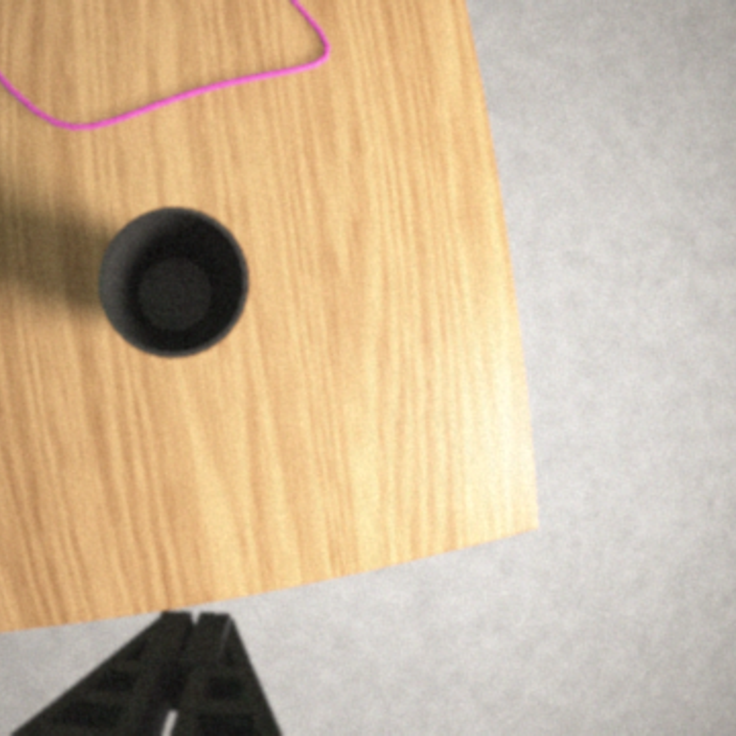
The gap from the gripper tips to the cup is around 32.5 cm.
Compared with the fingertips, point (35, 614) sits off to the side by 18.1 cm to the left.
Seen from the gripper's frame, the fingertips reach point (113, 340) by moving 11.9 cm to the left, 0.1 cm up and 30.2 cm forward.
